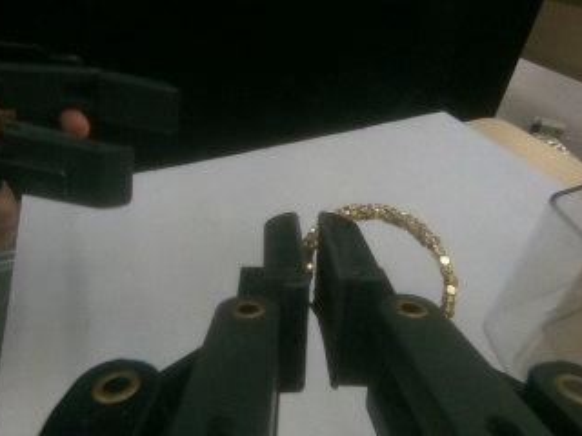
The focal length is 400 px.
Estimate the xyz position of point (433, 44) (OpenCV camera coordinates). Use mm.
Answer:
(422, -515, 1187)

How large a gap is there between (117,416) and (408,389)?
39mm

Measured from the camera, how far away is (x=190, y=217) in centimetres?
35.2

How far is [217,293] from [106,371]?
237 mm

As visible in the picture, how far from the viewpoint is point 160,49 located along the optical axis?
819 millimetres

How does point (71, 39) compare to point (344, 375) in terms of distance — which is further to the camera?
point (71, 39)

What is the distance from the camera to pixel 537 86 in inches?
77.91

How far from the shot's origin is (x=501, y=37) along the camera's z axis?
120.1cm

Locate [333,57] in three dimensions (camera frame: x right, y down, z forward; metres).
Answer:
(0.112, -0.425, 1.048)

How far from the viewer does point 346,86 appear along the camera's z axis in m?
1.124

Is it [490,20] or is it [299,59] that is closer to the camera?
[299,59]

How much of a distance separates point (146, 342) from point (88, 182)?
0.519ft

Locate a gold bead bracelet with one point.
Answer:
[422,240]

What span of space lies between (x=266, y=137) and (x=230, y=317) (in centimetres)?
104.7

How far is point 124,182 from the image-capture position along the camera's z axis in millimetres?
136

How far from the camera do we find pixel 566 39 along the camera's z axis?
1.516 m

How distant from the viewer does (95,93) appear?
0.194m
